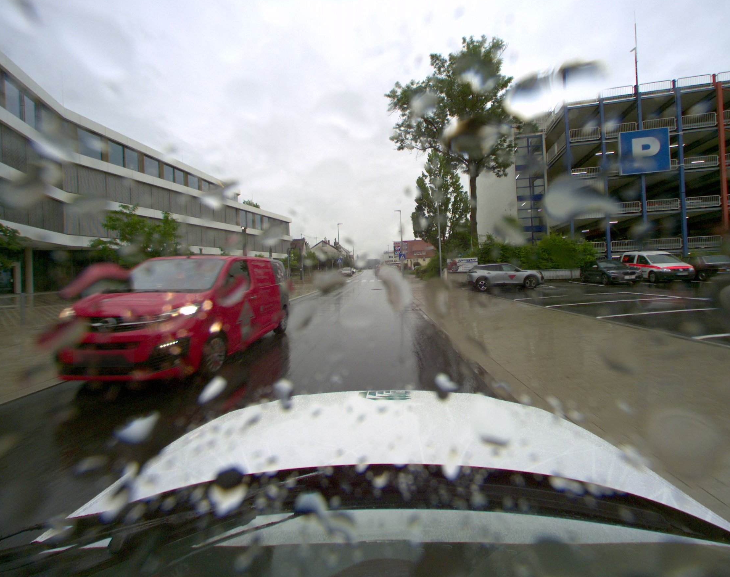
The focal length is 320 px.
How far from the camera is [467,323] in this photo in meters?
8.36

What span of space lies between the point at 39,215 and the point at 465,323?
3842 cm

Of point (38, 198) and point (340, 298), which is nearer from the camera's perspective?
point (38, 198)

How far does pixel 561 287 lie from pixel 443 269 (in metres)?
8.31

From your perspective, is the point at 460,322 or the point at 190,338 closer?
the point at 190,338

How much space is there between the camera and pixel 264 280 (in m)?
6.91

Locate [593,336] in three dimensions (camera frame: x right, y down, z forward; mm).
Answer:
(4463, 916, 6115)

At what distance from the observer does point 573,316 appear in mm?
8186

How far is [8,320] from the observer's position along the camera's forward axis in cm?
1044

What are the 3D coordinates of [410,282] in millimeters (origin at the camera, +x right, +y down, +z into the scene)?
(4547, -621, 31368)

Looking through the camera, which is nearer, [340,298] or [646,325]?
[646,325]

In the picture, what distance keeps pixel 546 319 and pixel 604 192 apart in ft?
75.9

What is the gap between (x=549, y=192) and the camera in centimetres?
2960

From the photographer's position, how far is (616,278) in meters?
17.1

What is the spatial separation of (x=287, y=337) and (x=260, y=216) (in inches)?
2443

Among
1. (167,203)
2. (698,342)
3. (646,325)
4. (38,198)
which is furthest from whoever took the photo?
(167,203)

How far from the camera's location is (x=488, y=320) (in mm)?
8596

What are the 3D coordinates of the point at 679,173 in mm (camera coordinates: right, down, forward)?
(24370, -8726, 23148)

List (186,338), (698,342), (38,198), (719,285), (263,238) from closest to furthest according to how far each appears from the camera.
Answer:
1. (186,338)
2. (698,342)
3. (719,285)
4. (38,198)
5. (263,238)

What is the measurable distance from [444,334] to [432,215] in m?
33.4

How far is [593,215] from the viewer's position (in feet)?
80.6

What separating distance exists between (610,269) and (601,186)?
37.0 ft

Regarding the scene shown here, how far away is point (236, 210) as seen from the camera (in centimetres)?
5749
